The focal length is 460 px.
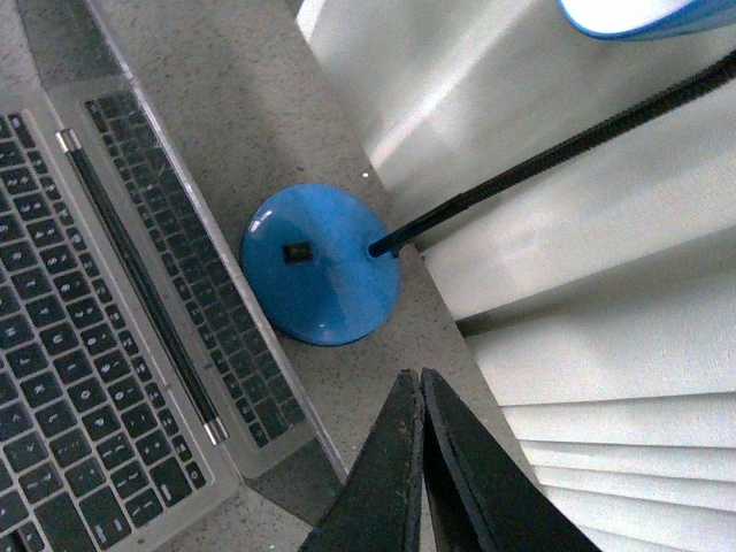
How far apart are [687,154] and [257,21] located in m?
0.39

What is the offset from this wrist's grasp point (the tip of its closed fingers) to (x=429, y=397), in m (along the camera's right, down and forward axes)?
(0.004, 0.000, -0.012)

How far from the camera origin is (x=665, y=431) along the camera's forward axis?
0.31 metres

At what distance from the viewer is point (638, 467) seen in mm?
340

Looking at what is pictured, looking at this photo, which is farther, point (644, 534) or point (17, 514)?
point (644, 534)

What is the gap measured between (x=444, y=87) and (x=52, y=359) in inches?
12.80

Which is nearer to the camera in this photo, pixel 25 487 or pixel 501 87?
pixel 25 487

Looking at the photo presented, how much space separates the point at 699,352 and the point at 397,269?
229mm

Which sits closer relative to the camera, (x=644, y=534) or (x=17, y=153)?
(x=17, y=153)

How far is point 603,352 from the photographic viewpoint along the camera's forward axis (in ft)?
1.08

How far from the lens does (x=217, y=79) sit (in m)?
0.40

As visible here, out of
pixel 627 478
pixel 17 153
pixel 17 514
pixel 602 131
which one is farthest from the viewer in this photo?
pixel 627 478

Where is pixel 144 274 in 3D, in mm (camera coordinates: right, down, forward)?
(-154, -5, 312)

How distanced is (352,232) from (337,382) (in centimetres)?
12.3

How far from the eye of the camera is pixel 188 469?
0.29 meters

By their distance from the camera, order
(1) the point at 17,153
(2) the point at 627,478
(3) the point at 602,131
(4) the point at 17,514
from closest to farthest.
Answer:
(3) the point at 602,131
(4) the point at 17,514
(1) the point at 17,153
(2) the point at 627,478

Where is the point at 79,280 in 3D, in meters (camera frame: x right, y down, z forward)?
(-0.185, -0.001, 0.291)

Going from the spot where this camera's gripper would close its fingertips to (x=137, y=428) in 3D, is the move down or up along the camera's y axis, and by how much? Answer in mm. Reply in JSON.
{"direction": "down", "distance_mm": 69}

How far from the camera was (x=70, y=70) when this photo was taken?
317mm

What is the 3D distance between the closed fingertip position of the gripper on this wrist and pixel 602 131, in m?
0.19

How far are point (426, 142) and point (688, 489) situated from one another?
32.4 centimetres

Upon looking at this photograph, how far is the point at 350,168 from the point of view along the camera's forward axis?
0.44 metres

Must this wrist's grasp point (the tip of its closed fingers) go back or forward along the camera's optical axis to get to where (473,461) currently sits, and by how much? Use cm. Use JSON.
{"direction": "back", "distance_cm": 2.9}

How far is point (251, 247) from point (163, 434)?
14.4cm

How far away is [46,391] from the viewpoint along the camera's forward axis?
0.870 ft

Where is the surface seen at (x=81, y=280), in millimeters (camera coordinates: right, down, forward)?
(-185, -1, 292)

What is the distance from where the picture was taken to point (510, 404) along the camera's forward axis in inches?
16.98
